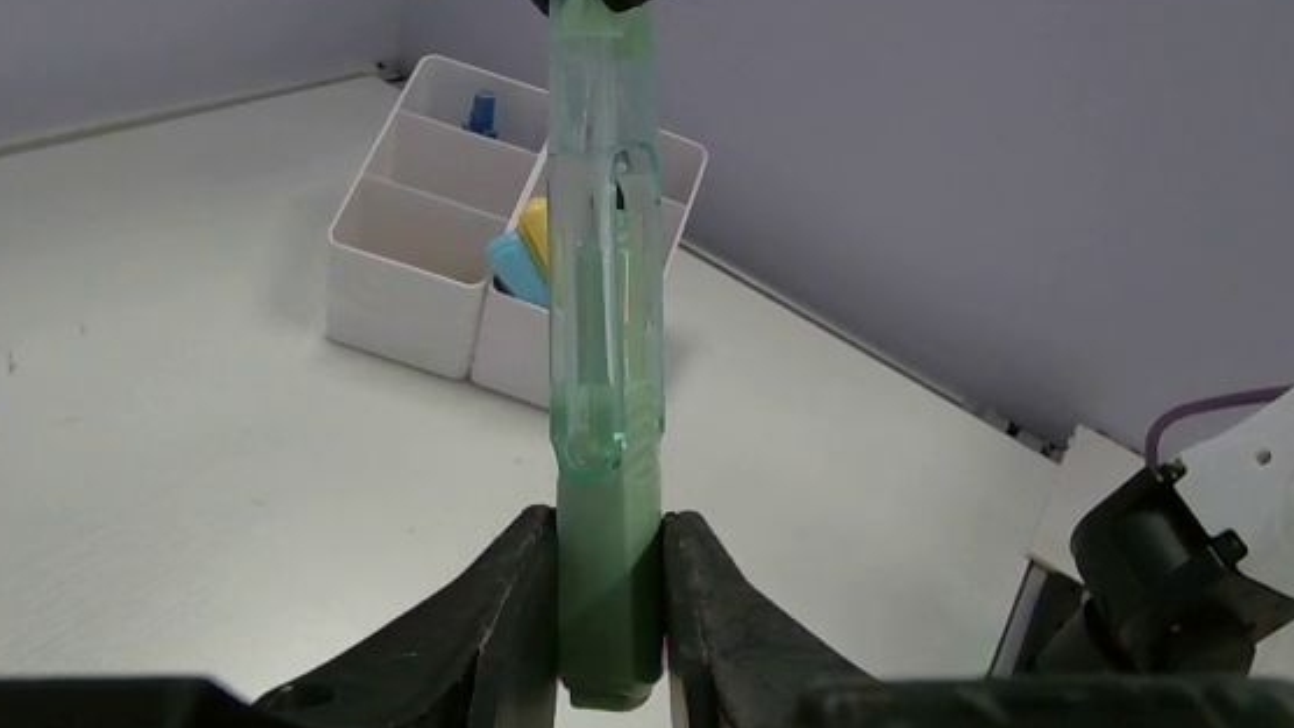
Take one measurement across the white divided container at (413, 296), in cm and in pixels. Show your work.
Actual size ≈ 20.7 cm
Edge pixels: (437, 56), (437, 373)
Size in pixels = 373 - 56 = 317 px
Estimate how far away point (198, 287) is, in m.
0.554
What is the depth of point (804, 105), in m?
0.724
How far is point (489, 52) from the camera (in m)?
0.860
